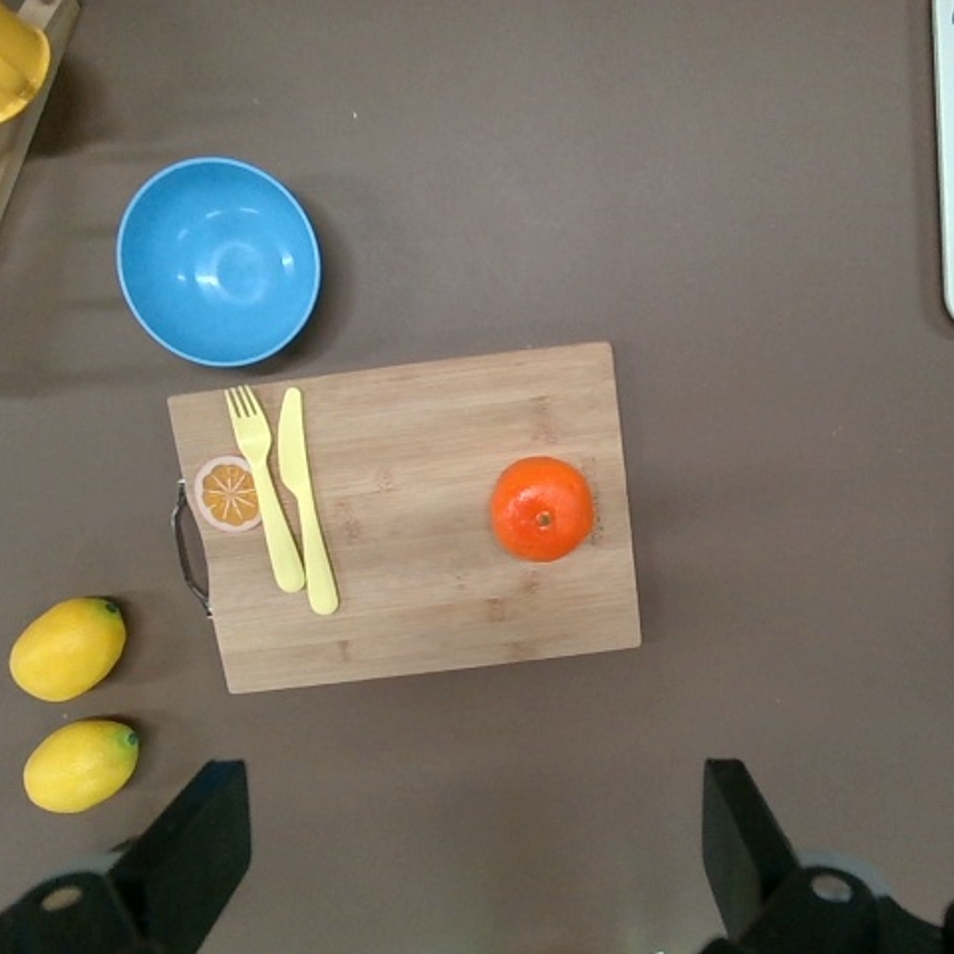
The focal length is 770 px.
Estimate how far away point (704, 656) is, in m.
0.615
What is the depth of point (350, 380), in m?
0.561
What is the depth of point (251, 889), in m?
0.647
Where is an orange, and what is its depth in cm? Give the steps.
Location: (541, 505)
Edge pixels: (542, 458), (542, 561)
Apparent size = 561 - 458 = 103 px
Physical size ≈ 7.2 cm
Distance = focal length · physical size / apparent size = 770 · 7.2 / 103 = 53.8 cm
